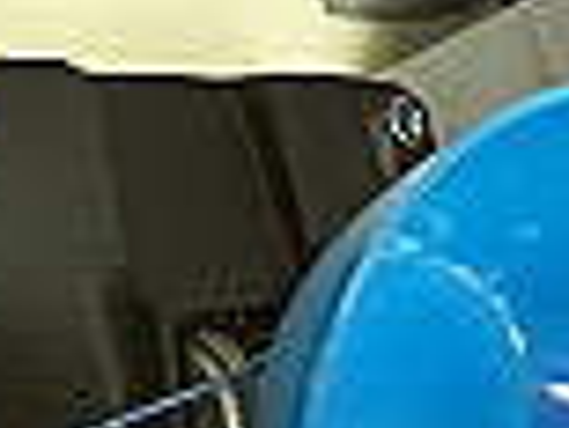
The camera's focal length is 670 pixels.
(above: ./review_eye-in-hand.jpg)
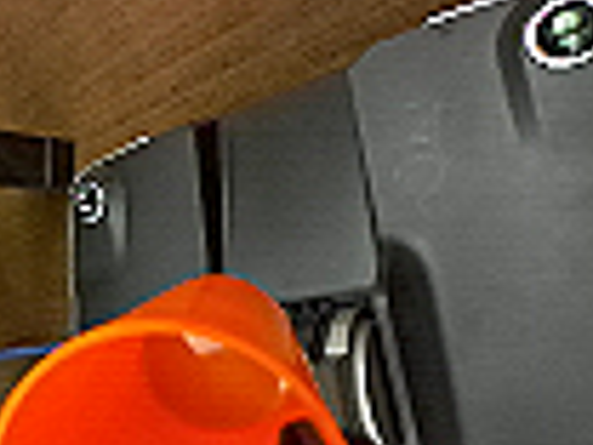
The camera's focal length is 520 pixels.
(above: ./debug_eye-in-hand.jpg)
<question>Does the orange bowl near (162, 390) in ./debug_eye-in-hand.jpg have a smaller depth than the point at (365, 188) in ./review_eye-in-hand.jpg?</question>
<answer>yes</answer>
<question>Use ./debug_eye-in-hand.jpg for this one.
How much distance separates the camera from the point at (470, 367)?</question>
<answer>approx. 42.2 centimetres</answer>
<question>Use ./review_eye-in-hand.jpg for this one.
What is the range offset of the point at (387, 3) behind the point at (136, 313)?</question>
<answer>approx. 44.7 centimetres</answer>
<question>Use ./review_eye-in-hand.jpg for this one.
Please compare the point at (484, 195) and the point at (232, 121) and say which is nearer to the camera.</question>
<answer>the point at (484, 195)</answer>
